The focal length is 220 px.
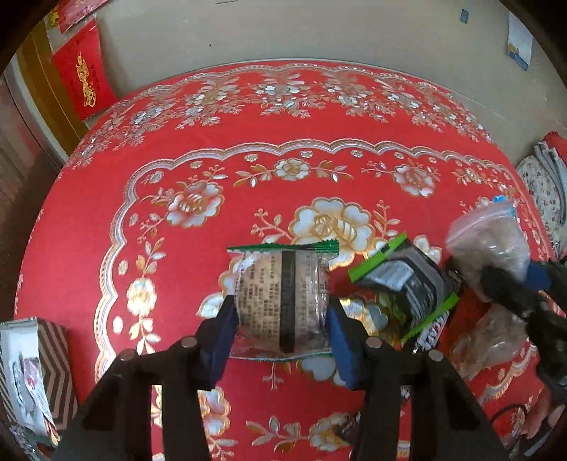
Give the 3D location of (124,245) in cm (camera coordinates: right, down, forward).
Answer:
(-12.9, 0.1, 14.7)

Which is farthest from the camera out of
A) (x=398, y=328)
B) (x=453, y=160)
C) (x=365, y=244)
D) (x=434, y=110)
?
(x=434, y=110)

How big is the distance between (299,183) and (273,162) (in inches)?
1.29

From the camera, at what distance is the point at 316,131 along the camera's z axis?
0.20m

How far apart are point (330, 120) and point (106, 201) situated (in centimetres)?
25.9

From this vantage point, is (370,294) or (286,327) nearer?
(286,327)

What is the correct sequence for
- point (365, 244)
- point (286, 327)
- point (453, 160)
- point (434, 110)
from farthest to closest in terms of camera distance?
1. point (434, 110)
2. point (453, 160)
3. point (365, 244)
4. point (286, 327)

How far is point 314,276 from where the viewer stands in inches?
4.30

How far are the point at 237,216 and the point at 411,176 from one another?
16.7cm

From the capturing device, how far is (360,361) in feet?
0.22

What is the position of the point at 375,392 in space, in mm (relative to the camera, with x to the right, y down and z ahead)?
(29, 46, 51)

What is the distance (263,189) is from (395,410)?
161mm

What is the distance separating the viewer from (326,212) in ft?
0.52

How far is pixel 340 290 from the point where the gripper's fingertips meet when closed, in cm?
3.8

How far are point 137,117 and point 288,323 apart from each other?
36.5 centimetres

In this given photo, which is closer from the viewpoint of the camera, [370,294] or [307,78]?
[370,294]

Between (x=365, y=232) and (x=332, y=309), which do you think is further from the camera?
(x=365, y=232)

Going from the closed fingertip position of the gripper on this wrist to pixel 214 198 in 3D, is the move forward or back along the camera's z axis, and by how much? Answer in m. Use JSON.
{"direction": "forward", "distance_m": 0.033}

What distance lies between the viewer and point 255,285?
10.8cm

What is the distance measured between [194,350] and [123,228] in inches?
5.70

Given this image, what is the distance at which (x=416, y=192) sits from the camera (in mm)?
167

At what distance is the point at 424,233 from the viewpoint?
14.9 cm

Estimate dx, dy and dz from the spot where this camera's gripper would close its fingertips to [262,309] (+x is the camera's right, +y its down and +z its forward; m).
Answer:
(-0.008, -0.003, -0.028)

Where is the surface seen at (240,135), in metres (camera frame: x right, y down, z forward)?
(-0.041, -0.111, 0.201)

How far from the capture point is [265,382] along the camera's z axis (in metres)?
0.11

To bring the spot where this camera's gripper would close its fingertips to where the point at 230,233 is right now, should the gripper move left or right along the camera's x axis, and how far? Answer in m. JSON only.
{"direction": "left", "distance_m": 0.034}

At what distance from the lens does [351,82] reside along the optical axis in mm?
276
